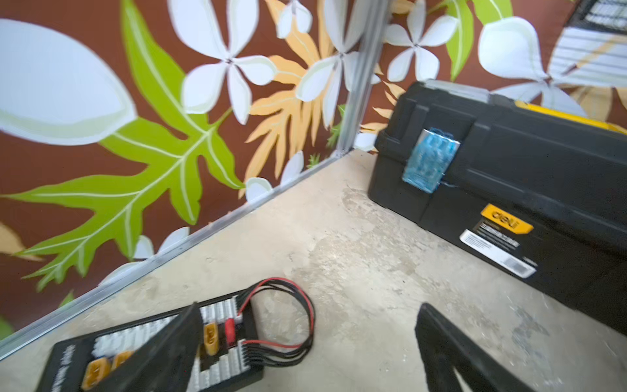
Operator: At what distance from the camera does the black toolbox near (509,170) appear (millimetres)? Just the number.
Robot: 258
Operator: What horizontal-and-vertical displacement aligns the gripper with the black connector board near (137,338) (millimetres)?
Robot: 132 to the left; 79 down
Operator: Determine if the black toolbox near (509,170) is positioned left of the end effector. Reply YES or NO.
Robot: NO.
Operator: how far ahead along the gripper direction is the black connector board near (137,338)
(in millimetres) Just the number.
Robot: 39
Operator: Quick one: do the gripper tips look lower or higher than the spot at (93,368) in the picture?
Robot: Higher.
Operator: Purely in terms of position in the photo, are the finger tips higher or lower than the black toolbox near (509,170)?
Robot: Lower.
